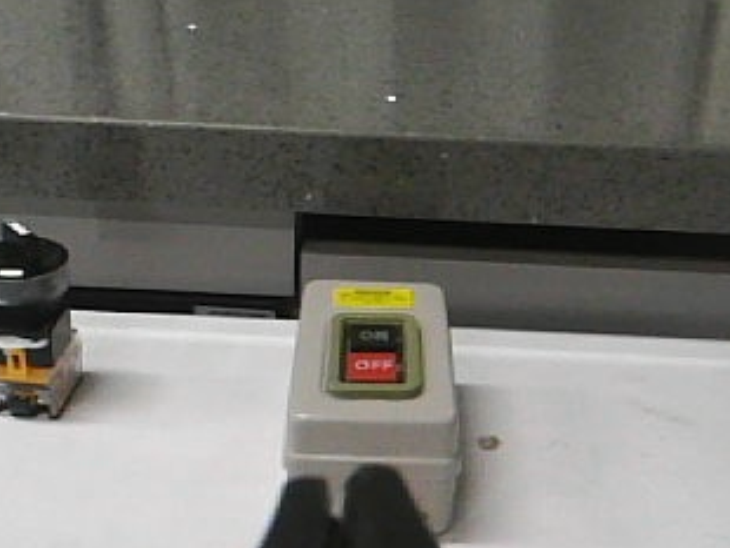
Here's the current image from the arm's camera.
Q1. i need the depth for the point at (x=387, y=222)
I need it in cm. Return JSON.
A1. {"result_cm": 52.5}

Q2. i need the depth for the point at (x=366, y=248)
I need it in cm. Return JSON.
A2. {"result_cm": 52.4}

Q3. i need the depth for the point at (x=359, y=104)
I need it in cm. Return JSON.
A3. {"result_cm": 52.5}

Q4. i need the depth for the point at (x=615, y=222)
I need it in cm. Return JSON.
A4. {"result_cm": 50.3}

Q5. i need the depth for the point at (x=448, y=255)
I need it in cm. Return JSON.
A5. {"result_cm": 52.4}

Q6. i need the depth for the point at (x=231, y=502)
I need it in cm. Return JSON.
A6. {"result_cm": 42.1}

